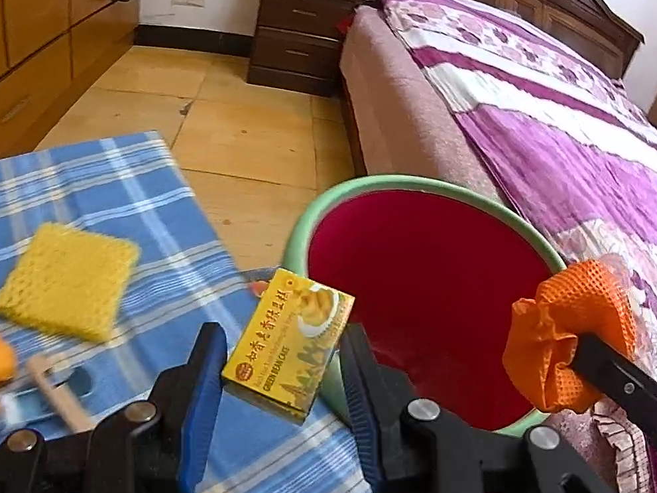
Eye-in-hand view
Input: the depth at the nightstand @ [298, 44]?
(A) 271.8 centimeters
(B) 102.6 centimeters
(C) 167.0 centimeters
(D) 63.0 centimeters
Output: C
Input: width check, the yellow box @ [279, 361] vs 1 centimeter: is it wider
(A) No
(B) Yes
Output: B
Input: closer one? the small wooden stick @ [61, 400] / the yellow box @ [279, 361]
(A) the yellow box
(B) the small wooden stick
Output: A
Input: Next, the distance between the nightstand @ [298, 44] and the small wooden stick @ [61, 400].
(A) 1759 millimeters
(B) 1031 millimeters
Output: A
